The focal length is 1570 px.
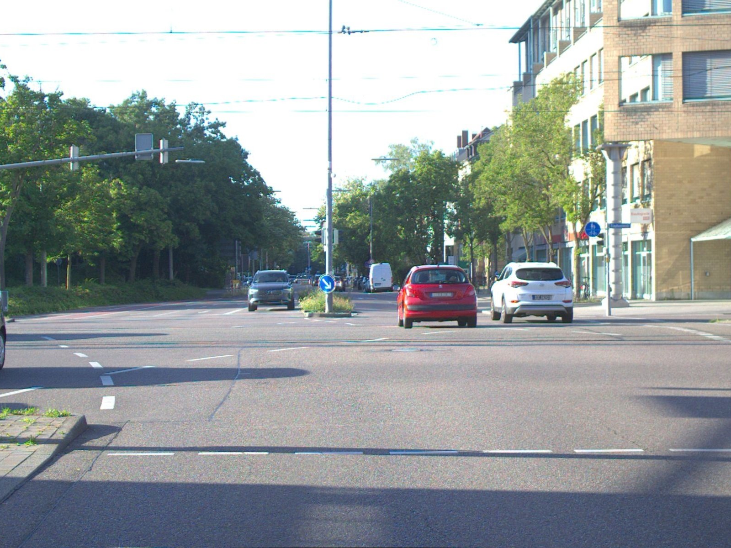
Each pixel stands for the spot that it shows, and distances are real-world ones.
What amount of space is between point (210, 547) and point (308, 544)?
508 mm

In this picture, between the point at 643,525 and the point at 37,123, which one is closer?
the point at 643,525

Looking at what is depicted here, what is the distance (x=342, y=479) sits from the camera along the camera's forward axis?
10468 millimetres

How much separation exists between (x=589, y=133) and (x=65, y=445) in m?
68.5

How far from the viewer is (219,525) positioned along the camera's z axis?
8791 mm

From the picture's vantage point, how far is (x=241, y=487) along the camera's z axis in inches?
401

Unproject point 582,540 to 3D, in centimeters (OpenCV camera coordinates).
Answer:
(115, 140, 828)

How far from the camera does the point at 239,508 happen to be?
9.29 metres

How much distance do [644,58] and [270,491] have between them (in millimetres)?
72770

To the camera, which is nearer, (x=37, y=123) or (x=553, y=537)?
(x=553, y=537)

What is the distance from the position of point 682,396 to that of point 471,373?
3.60 meters

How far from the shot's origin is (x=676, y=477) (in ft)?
34.5

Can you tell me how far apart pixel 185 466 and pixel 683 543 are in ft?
13.8

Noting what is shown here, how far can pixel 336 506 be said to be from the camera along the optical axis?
30.7 feet

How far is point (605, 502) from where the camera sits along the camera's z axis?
31.2 feet

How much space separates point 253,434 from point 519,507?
4.16m

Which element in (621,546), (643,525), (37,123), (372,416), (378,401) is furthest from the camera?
(37,123)

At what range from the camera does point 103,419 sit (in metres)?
14.3

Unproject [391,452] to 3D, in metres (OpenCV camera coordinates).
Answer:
(0.20, 1.35, 11.90)

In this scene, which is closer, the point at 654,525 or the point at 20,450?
the point at 654,525

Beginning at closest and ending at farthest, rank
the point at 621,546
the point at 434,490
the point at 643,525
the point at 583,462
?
the point at 621,546, the point at 643,525, the point at 434,490, the point at 583,462

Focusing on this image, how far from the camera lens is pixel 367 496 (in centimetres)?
979

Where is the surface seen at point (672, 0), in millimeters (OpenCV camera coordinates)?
(12683, -11200, 64724)
